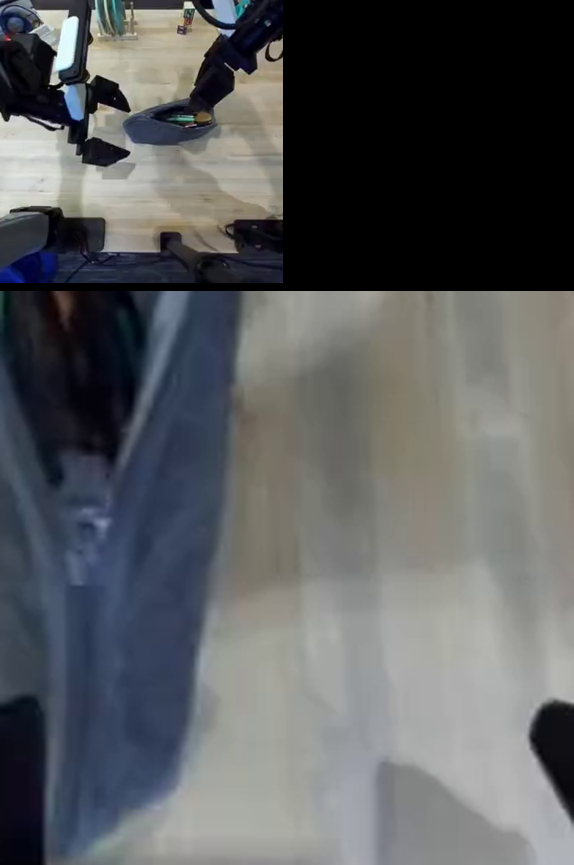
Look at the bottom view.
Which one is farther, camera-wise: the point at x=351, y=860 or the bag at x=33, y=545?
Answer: the point at x=351, y=860
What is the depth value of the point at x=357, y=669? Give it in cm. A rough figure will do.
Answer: 32 centimeters
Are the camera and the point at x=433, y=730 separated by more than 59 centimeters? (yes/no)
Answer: no
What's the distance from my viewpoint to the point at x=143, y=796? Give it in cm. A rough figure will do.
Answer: 27 centimeters
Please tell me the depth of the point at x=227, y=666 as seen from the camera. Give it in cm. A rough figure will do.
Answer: 31 centimeters
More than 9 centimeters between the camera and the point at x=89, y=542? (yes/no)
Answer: yes
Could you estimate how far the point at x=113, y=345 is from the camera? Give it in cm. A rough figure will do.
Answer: 30 centimeters
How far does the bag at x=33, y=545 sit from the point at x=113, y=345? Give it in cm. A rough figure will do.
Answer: 10 centimeters
